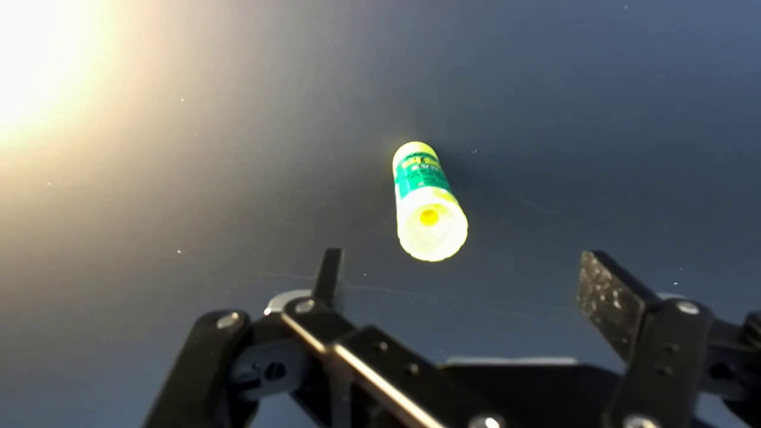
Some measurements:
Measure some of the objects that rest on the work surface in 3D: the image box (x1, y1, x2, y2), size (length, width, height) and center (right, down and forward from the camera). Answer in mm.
yellow green glue stick: [392, 141, 468, 262], [31, 30, 115], [24, -15, 249] mm

